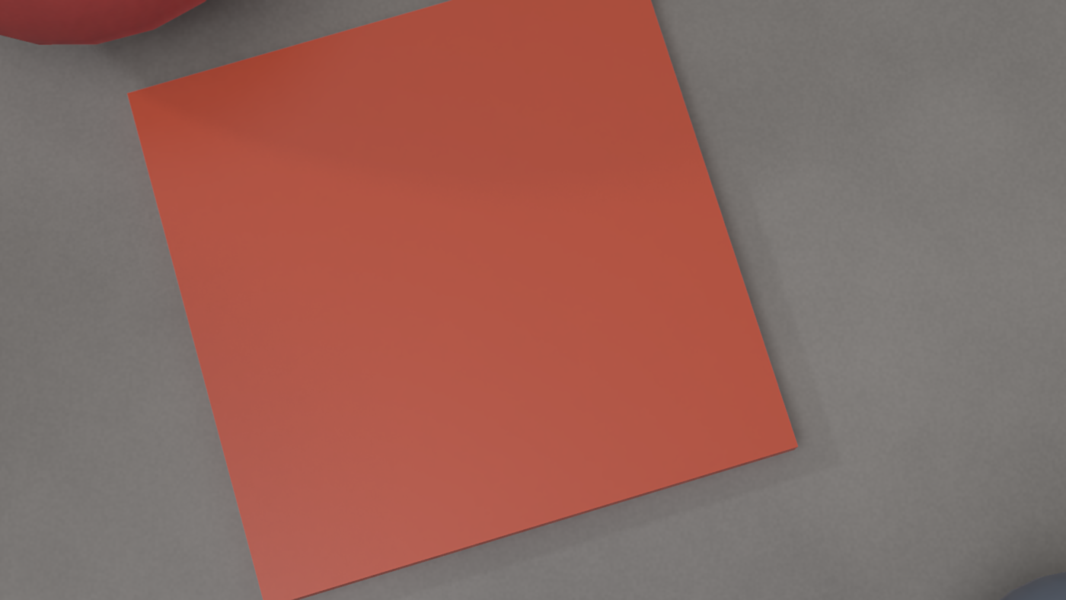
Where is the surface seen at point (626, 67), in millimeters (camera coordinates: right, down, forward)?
(15, -38, 305)

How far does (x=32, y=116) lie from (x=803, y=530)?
144mm

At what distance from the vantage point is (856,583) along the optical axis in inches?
11.54

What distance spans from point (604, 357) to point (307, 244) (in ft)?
0.168

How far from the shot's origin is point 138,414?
299mm

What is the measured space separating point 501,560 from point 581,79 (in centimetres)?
7.9

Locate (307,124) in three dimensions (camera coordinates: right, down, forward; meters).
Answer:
(-0.037, -0.029, 0.304)

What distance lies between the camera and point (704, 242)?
299mm

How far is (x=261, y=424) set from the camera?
294mm

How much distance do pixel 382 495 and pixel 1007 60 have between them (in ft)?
0.413

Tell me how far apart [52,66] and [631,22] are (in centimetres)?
9.7

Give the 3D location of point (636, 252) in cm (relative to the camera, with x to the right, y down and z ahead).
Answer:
(1.7, -0.8, 29.9)

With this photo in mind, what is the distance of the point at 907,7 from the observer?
1.023ft

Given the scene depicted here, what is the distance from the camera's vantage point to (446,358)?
0.296m

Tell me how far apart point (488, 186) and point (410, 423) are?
41mm

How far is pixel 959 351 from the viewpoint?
300mm

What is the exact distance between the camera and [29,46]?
0.311m

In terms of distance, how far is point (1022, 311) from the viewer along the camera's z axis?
0.302 meters
